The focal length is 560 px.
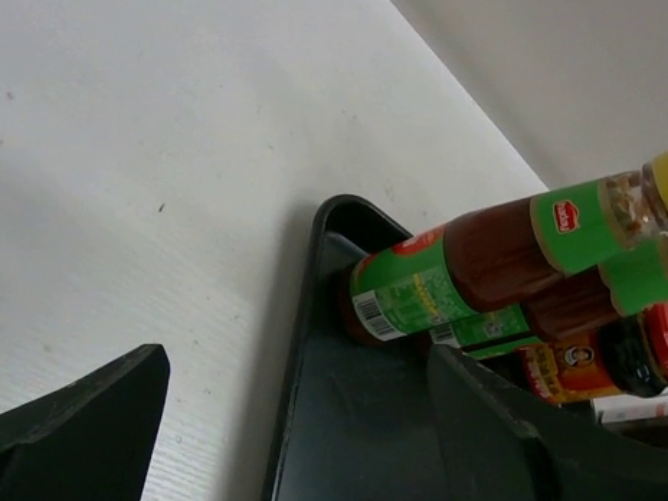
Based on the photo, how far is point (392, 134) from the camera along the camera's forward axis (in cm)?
45.4

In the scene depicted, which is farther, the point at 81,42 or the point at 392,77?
the point at 392,77

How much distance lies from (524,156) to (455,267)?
442 millimetres

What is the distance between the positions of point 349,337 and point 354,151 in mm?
142

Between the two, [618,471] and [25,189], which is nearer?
[618,471]

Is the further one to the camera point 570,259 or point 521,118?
point 521,118

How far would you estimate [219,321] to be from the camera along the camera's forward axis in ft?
0.90

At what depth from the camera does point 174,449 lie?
235mm

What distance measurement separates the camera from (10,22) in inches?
9.89

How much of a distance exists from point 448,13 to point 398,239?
1.007 ft

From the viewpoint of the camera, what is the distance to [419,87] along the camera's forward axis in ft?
1.69

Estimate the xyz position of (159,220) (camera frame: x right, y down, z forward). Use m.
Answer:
(-0.085, -0.014, 0.271)

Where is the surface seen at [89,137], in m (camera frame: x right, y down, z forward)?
(-0.113, -0.052, 0.259)

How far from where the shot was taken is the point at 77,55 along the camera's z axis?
0.885 feet

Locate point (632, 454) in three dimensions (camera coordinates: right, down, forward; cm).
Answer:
(4.0, 2.7, 7.4)

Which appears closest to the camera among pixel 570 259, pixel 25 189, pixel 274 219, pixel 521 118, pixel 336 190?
pixel 25 189

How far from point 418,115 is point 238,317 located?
0.28m

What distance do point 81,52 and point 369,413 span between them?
245mm

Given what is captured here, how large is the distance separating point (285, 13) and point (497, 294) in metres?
0.25

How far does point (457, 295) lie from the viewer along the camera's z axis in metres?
0.28

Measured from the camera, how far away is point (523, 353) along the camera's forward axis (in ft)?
1.28

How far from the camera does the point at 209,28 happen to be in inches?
13.51

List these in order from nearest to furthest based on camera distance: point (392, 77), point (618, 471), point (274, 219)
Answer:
point (618, 471)
point (274, 219)
point (392, 77)
